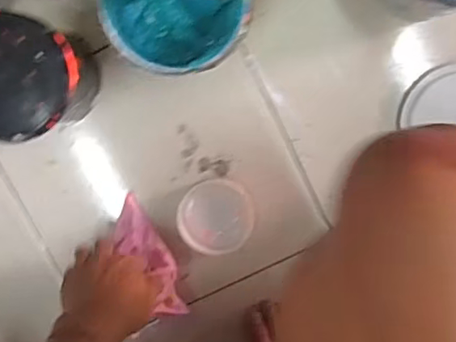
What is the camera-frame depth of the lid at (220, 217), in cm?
61.9
